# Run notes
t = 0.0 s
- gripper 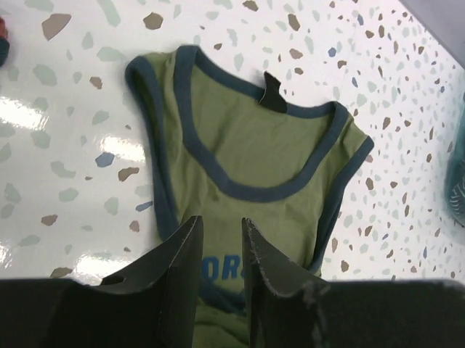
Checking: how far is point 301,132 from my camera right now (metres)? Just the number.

0.352

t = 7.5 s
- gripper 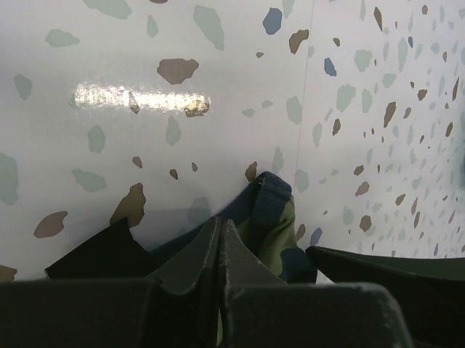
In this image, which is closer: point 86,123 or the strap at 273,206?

point 86,123

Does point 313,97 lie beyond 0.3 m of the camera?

No

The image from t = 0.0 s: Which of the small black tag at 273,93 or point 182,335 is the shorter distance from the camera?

point 182,335

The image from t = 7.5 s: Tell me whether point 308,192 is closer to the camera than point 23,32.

No

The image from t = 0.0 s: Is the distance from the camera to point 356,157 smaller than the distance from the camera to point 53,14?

No

